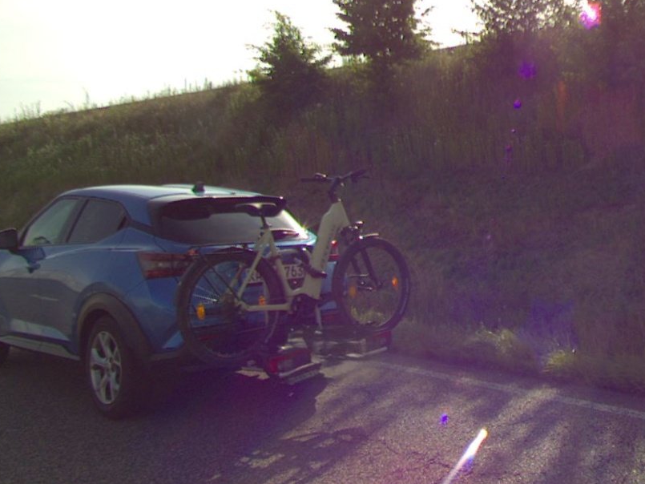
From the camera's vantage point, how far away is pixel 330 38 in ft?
60.5

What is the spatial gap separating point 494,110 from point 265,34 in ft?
27.3

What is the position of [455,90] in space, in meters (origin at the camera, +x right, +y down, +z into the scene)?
(2.94, -3.26, 17.42)

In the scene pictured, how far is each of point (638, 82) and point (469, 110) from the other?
4.19m

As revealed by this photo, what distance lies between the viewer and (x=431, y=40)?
18.1 metres

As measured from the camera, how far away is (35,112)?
42.2 metres

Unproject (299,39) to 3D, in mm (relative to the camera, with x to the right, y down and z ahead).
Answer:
(-557, -5173, 21317)

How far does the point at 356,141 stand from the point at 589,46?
252 inches

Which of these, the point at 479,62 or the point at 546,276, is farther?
the point at 479,62

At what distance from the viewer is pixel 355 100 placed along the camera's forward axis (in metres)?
20.0

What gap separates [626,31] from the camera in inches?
493

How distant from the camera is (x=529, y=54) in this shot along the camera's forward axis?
15448mm

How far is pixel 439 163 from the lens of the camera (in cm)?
1446

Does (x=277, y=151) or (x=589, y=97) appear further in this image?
(x=277, y=151)

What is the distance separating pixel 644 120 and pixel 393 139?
239 inches

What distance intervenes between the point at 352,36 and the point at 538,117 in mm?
5795

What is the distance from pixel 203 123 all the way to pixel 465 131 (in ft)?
40.7

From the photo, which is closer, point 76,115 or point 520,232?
point 520,232

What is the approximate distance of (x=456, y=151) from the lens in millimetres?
14702

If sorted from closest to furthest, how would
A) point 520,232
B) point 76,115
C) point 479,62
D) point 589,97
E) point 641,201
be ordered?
point 520,232 → point 641,201 → point 589,97 → point 479,62 → point 76,115

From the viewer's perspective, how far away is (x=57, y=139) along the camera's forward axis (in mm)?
35760

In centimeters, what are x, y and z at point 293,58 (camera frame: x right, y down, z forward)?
(-68, -464, 2107)

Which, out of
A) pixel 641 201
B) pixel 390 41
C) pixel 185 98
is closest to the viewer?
pixel 641 201
